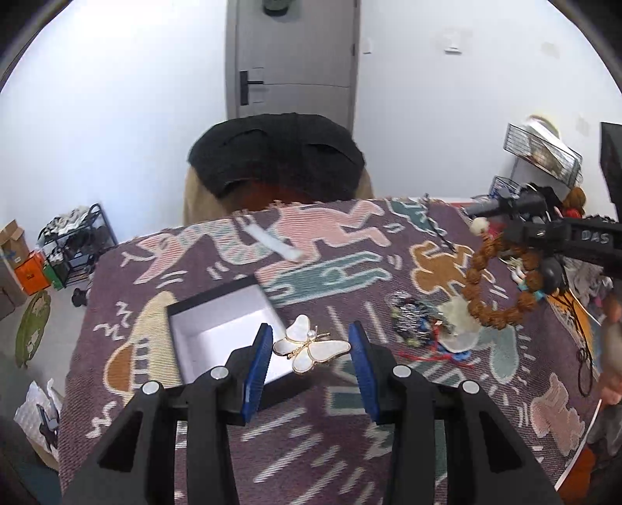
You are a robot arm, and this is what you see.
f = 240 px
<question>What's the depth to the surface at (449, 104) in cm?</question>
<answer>75.6</answer>
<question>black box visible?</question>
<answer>Yes</answer>
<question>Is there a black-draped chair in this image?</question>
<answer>Yes</answer>
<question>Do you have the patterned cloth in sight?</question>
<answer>Yes</answer>
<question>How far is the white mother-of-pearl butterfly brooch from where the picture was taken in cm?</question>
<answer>12.5</answer>
